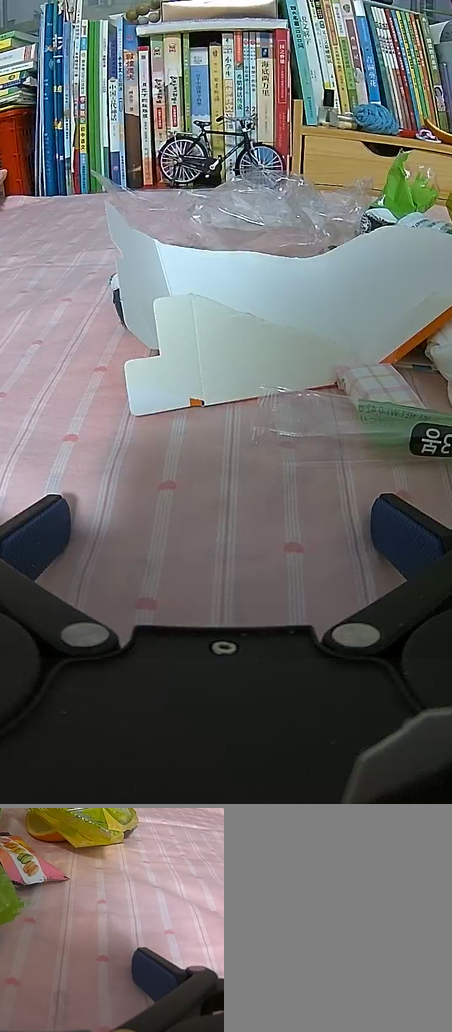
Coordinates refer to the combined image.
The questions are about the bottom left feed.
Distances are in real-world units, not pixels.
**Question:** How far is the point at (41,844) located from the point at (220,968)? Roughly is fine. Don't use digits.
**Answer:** one hundred eighty-six millimetres

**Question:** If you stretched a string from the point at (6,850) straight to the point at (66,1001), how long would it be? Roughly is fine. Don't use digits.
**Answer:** one hundred twenty-six millimetres

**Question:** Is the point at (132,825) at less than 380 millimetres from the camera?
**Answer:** yes

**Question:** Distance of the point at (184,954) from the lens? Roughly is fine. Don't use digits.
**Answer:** one hundred seventy-six millimetres

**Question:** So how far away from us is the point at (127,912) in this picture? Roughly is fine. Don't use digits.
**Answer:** two hundred millimetres

